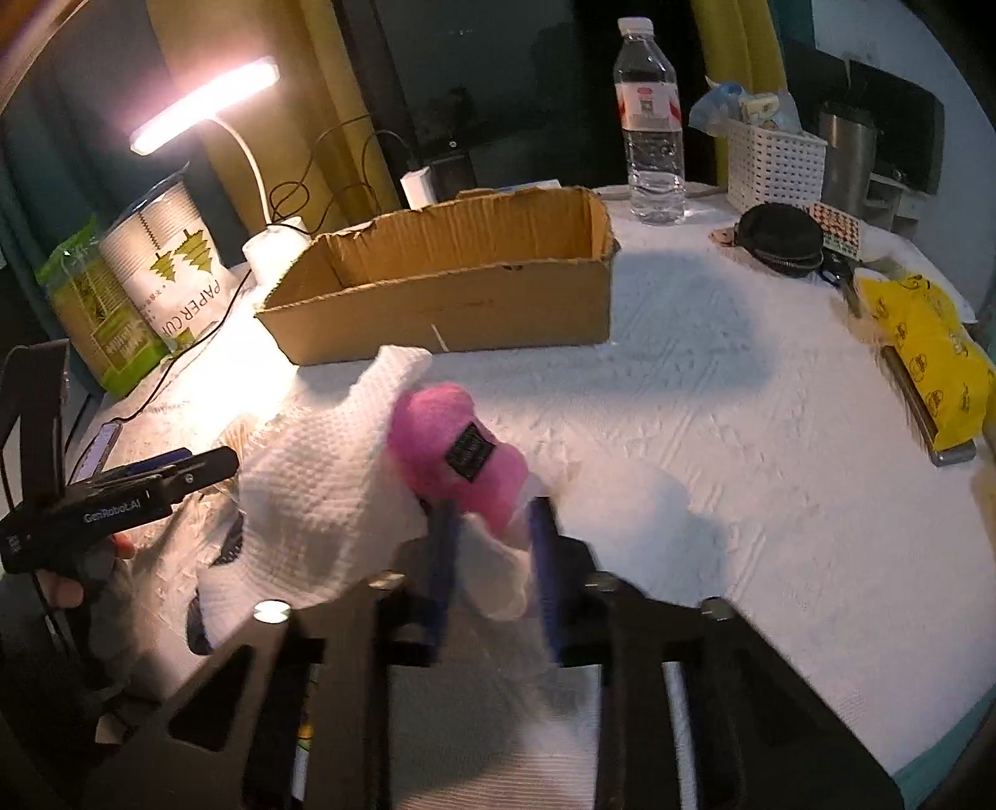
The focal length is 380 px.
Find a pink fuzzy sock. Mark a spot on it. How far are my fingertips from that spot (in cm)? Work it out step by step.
Where the fingertips would meet: at (496, 513), depth ≈ 12.9 cm
Pink fuzzy sock: at (460, 448), depth ≈ 16.1 cm
Ahead = object depth − fingertip depth = 16.1 − 12.9 = 3.2 cm
Right of the fingertips ≈ -1.5 cm
Down from the fingertips ≈ -1.9 cm
Straight-line distance = √(ahead² + right² + down²) = √(3.2² + (-1.5)² + (-1.9)²) = 4.0 cm
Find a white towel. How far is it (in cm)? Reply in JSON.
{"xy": [322, 472], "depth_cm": 14.2}
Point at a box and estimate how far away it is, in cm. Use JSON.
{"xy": [448, 293], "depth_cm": 21.7}
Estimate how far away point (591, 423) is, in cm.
20.4
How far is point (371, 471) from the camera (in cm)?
14.1
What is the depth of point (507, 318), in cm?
23.1
